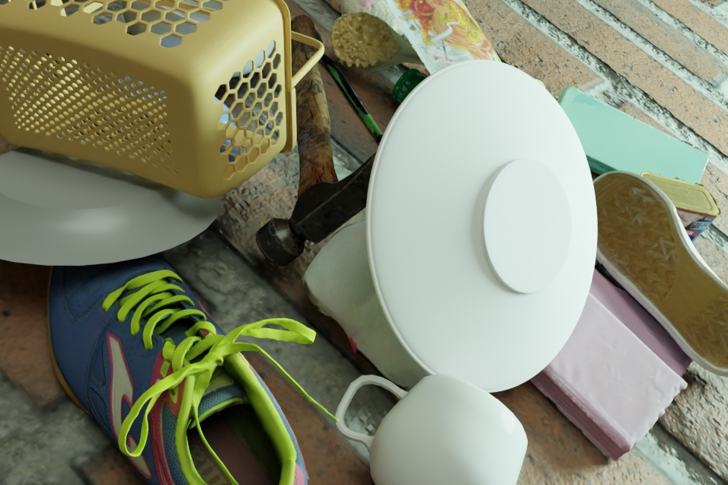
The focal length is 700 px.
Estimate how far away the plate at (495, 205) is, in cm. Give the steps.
Edges: (484, 61), (486, 391)
Physical size parallel to the image plane ≈ 22.5 cm
Apparent size = √((486 − 484)² + (391 − 61)²) = 330 px
Depth = focal length × physical size / apparent size = 700 × 22.5 / 330 = 47.7 cm
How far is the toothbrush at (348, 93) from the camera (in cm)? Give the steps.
Edges: (324, 55), (381, 139)
Physical size parallel to the image plane ≈ 10.3 cm
Apparent size = √((381 − 324)² + (139 − 55)²) = 102 px
Depth = focal length × physical size / apparent size = 700 × 10.3 / 102 = 70.7 cm
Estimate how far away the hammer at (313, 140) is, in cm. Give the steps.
Edges: (307, 45), (266, 256)
Physical size parallel to the image plane ≈ 18.5 cm
Apparent size = √((307 − 266)² + (256 − 45)²) = 215 px
Depth = focal length × physical size / apparent size = 700 × 18.5 / 215 = 60.2 cm
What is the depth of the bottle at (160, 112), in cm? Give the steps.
Edges: (142, 114), (236, 114)
Physical size parallel to the image plane ≈ 7.5 cm
Apparent size = 236 − 142 = 94 px
Depth = focal length × physical size / apparent size = 700 × 7.5 / 94 = 55.9 cm
